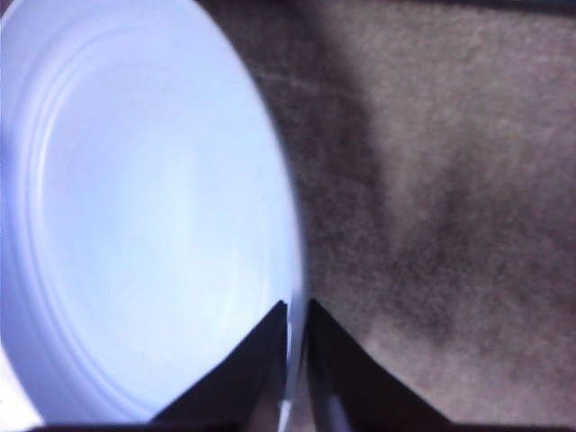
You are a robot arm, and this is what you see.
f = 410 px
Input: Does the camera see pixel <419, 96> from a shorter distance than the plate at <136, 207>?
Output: yes
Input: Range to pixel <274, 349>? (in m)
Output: 0.091
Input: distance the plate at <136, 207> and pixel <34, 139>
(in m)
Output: 0.066
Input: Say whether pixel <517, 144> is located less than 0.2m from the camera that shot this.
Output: yes
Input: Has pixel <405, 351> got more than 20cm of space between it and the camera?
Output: no
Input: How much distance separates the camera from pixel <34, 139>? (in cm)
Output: 18.1
